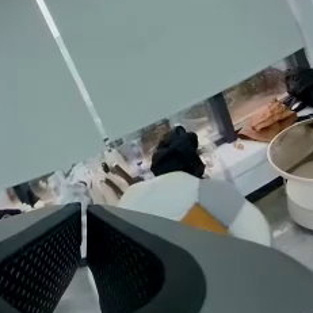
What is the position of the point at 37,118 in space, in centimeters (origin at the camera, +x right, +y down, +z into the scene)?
(-77.4, -22.6, 116.6)

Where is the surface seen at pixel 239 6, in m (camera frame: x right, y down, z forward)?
(0.653, -0.981, 1.212)

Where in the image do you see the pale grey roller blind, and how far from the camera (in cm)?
(97,26), 105.0 cm

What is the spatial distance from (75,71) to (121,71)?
0.976ft

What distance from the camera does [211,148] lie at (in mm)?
1337

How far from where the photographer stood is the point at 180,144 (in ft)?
3.962

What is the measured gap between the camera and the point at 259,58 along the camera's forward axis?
4.502 feet

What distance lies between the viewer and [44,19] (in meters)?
0.947

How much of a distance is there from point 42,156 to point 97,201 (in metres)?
0.493

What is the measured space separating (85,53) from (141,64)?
14.30 inches

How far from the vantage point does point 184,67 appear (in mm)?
1270

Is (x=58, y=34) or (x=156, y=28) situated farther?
(x=156, y=28)

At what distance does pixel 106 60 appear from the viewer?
114.1cm

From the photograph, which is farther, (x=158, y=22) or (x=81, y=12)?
(x=158, y=22)

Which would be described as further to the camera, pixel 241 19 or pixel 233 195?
pixel 241 19

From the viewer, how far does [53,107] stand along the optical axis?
116.7cm

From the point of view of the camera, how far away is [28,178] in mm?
1303

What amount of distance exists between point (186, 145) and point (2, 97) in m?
1.234
